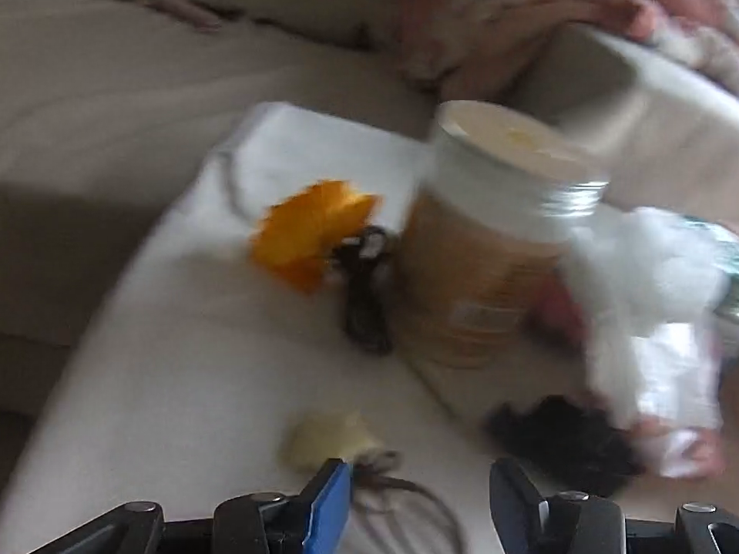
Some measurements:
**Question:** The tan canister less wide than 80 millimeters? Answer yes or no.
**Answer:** Yes.

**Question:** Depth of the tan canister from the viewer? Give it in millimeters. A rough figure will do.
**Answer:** 229 millimeters.

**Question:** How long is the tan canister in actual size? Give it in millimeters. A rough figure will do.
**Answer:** 119 millimeters.

